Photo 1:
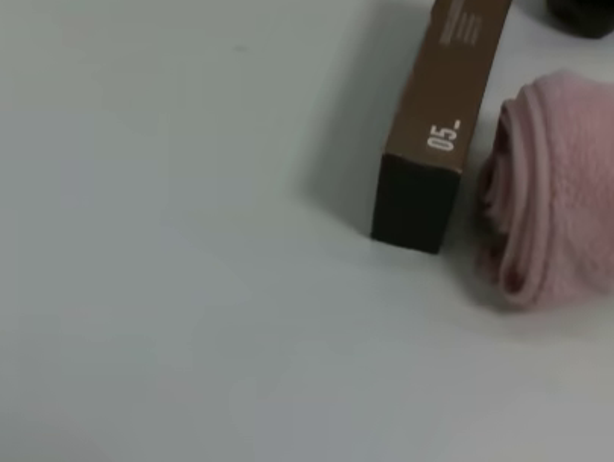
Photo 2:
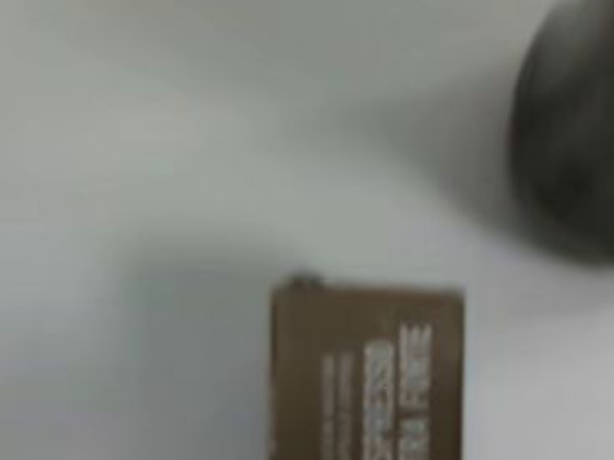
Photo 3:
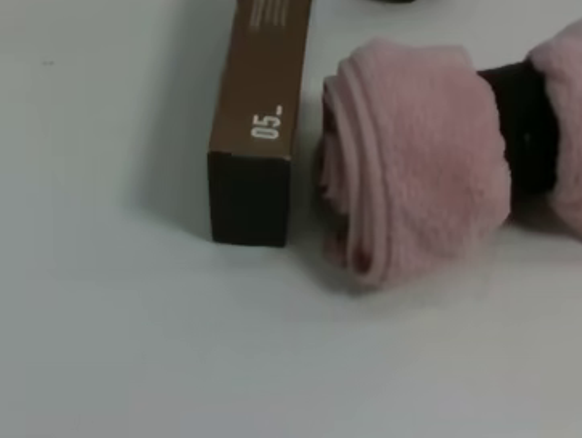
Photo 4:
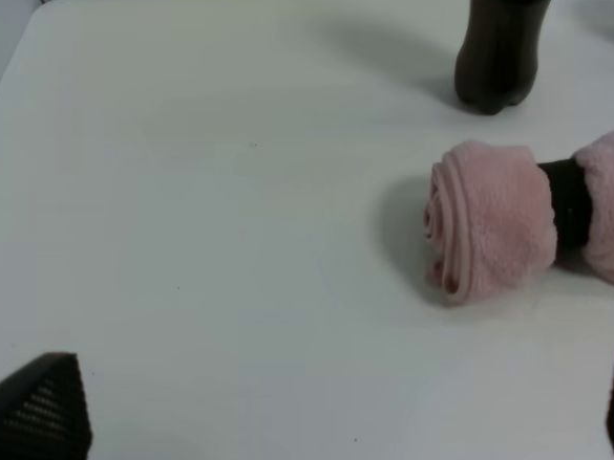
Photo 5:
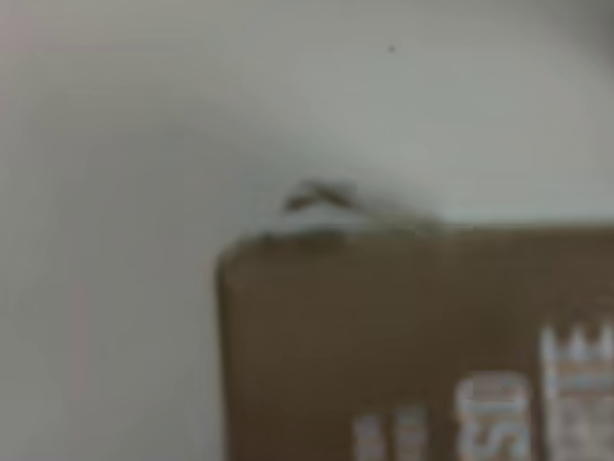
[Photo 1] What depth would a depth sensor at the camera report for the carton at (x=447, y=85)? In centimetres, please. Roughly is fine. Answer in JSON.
{"value_cm": 39}

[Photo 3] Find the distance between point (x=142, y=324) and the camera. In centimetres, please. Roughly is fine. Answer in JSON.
{"value_cm": 40}

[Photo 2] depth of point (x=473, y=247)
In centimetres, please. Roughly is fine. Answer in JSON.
{"value_cm": 22}

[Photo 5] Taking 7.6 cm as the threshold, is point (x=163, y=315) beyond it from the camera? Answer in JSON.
{"value": true}

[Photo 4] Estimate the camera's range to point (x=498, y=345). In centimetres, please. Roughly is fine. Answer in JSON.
{"value_cm": 39}

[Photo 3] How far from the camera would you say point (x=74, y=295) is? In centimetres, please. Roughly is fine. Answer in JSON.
{"value_cm": 41}

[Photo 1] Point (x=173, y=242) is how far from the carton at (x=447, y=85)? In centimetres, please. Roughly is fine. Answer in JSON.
{"value_cm": 14}

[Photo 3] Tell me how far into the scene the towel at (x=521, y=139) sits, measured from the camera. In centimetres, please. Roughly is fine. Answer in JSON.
{"value_cm": 39}

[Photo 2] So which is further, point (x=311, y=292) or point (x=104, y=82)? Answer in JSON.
{"value": "point (x=104, y=82)"}

